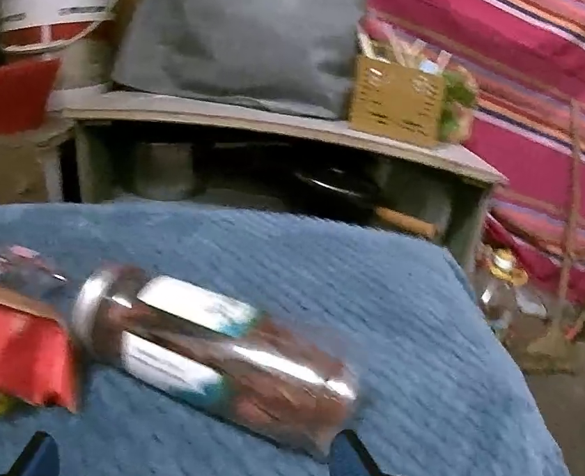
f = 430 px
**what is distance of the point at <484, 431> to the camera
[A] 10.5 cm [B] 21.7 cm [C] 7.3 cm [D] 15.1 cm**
B

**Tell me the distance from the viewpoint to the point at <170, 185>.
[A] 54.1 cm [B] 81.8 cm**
B

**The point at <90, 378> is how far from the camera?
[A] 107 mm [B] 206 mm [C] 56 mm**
B

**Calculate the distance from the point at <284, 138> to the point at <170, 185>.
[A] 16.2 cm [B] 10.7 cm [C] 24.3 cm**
C

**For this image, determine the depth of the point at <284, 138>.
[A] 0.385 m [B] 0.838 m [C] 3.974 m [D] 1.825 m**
B

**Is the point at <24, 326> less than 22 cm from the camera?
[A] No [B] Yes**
B

